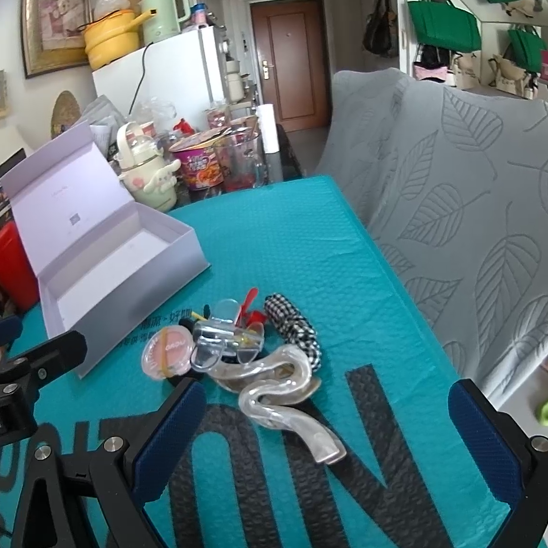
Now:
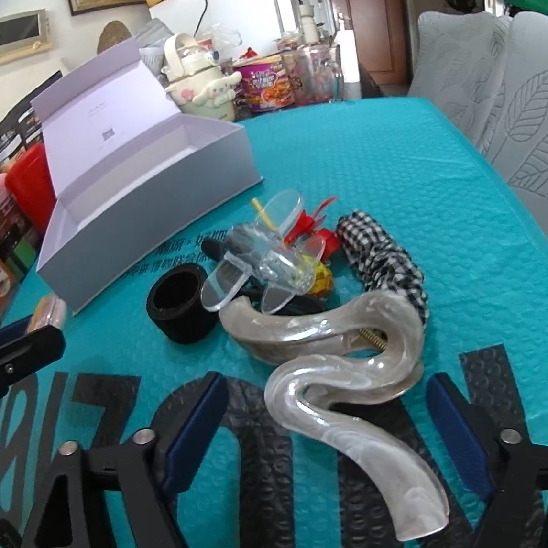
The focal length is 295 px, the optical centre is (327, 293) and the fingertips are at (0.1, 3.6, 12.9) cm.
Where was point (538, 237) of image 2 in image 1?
[399, 290]
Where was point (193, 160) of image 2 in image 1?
[160, 258]
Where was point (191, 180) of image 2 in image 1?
[159, 273]
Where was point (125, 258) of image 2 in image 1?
[118, 334]
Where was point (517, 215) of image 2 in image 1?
[387, 276]
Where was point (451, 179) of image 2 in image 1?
[341, 254]
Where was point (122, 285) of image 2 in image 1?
[119, 353]
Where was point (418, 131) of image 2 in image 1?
[320, 213]
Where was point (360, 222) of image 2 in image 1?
[278, 301]
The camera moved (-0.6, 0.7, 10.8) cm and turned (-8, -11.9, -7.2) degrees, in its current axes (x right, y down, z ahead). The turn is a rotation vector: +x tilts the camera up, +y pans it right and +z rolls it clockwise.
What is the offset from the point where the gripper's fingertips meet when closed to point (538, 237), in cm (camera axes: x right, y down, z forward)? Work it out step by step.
Match in image 1: (399, 290)
Lens distortion: too large to triangulate
Depth ~ 15.3 cm
Right of the camera ~ 13.7 cm
Down from the camera ~ -3.6 cm
From the fingertips = (right, down, depth) - fingertips = (13.7, -3.6, 15.3) - (0.1, 3.6, 12.9) = (13.6, -7.2, 2.4) cm
Between the fingers? no
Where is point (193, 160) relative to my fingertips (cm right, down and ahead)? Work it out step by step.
Match in image 1: (160, 258)
Lens distortion: too large to triangulate
Depth ~ 20.4 cm
Right of the camera ~ -10.8 cm
Down from the camera ~ -10.8 cm
From the fingertips = (right, down, depth) - fingertips = (-10.8, -10.8, 20.4) - (0.1, 3.6, 12.9) = (-10.9, -14.4, 7.5) cm
Between the fingers? no
